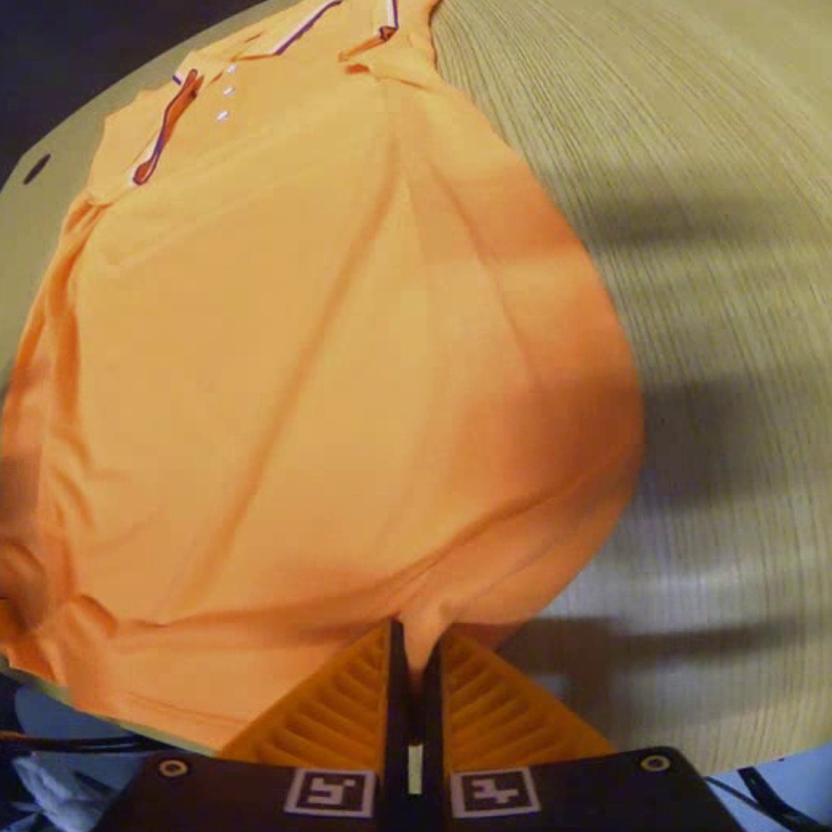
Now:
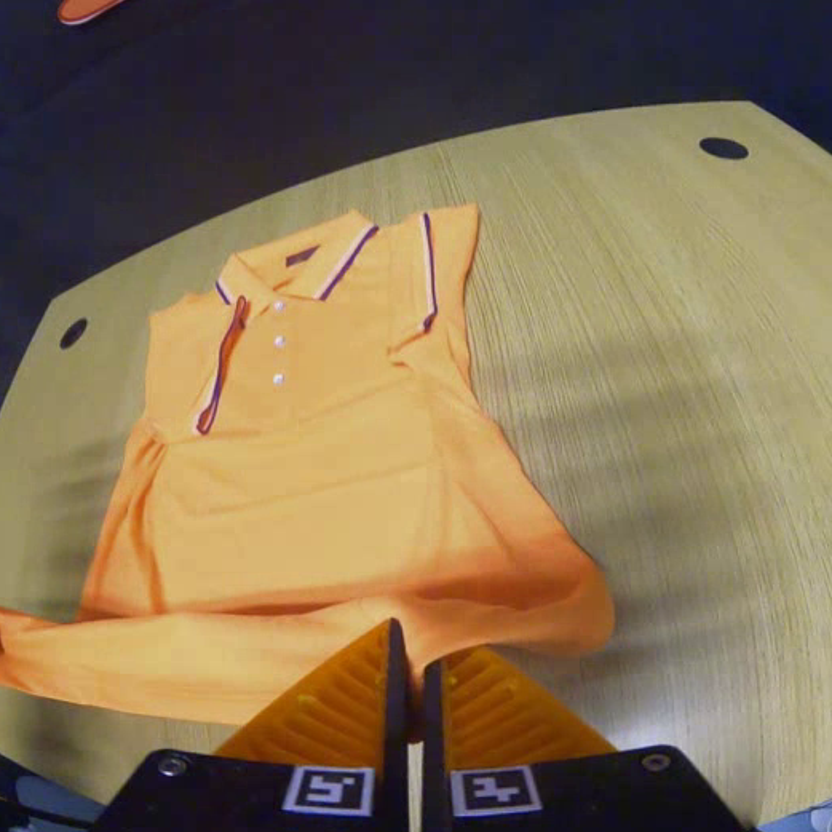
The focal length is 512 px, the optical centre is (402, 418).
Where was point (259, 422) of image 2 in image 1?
[198, 155]
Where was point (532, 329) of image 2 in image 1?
[506, 32]
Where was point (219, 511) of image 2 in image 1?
[144, 246]
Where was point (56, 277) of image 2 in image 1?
[24, 133]
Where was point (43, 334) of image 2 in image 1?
[10, 183]
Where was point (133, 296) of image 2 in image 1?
[93, 120]
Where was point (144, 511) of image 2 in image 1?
[70, 276]
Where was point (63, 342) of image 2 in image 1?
[26, 180]
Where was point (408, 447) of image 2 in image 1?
[359, 130]
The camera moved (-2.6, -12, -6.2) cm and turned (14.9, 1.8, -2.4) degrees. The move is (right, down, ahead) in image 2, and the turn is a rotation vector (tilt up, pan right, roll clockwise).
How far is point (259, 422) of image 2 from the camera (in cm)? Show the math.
Match in image 1: (198, 155)
Lens distortion: too large to triangulate
Depth ≈ 36.0 cm
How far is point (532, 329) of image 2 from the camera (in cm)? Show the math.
Match in image 1: (506, 32)
Lens distortion: too large to triangulate
Depth ≈ 33.2 cm
